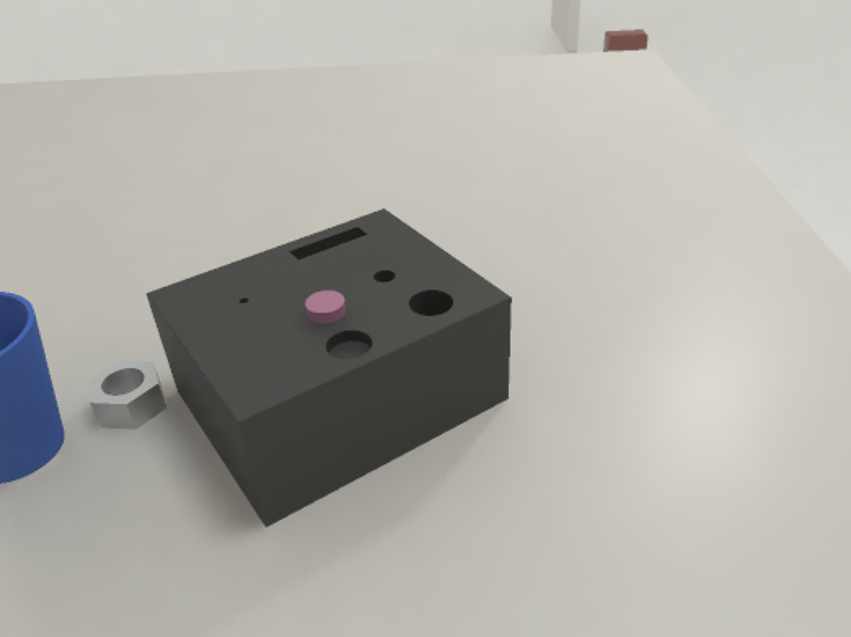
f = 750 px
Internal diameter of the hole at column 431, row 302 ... 1.0 inches
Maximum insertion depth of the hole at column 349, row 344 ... 0.3 inches
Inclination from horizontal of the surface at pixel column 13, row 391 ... 82 deg
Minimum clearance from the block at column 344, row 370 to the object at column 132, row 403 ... 0.3 inches
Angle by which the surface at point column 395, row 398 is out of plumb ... 0 deg
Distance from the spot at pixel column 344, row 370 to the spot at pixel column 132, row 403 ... 6.0 inches
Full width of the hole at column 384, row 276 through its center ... 0.5 inches
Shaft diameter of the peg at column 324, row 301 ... 0.8 inches
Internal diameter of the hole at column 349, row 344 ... 0.9 inches
